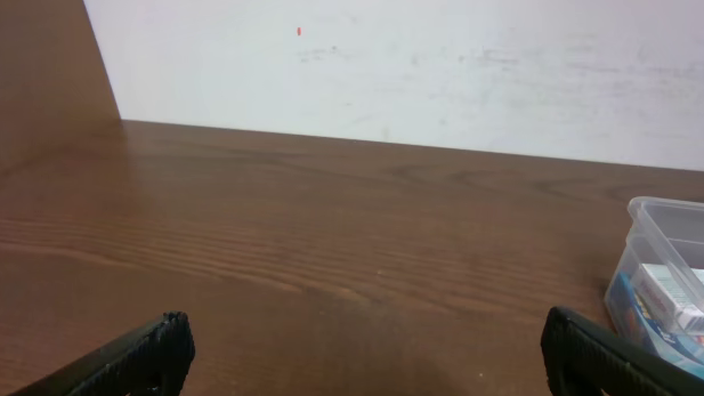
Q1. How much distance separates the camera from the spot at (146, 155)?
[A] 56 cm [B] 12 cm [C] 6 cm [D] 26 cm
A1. A

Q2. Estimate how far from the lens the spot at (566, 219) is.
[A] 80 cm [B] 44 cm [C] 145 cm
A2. B

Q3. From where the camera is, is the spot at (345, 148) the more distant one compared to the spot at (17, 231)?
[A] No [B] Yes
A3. B

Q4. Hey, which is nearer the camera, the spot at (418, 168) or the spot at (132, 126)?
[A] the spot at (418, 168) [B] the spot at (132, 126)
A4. A

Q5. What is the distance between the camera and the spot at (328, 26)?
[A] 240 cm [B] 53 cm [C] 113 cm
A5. B

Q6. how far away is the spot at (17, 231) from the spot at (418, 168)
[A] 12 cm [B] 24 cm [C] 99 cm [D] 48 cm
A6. D

